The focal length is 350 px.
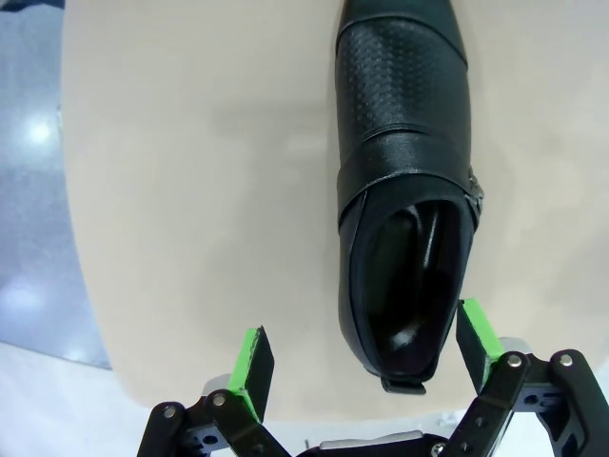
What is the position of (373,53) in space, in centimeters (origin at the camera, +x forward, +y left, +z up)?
(16.2, -3.5, 9.5)

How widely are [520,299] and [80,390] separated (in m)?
2.12

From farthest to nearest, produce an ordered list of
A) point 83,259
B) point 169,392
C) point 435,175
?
point 169,392
point 83,259
point 435,175

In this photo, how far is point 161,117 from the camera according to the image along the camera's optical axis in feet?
0.73

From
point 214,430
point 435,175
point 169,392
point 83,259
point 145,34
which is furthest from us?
point 169,392

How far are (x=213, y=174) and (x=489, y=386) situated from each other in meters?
0.21

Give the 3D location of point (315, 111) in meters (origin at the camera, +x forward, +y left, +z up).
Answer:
(0.222, -0.006, 0.082)

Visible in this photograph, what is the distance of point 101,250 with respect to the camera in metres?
0.26

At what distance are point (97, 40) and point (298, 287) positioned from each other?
25.0 centimetres

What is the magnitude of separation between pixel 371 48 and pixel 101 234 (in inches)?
9.54

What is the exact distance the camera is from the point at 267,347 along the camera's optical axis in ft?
0.44

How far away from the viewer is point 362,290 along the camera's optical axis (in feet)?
0.58

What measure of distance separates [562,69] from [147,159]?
33.8 cm

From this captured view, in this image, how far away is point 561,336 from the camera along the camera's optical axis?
29.1cm

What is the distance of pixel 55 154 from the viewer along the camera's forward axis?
1.09m

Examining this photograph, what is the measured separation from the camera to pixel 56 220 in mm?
1189

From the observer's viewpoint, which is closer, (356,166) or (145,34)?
(356,166)

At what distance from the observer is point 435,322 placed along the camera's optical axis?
7.27 inches

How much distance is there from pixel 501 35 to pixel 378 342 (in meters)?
0.23

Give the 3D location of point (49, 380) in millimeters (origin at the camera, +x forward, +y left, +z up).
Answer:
(1523, 1527, -873)

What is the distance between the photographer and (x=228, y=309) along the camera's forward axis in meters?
0.27

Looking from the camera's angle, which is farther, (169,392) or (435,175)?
(169,392)
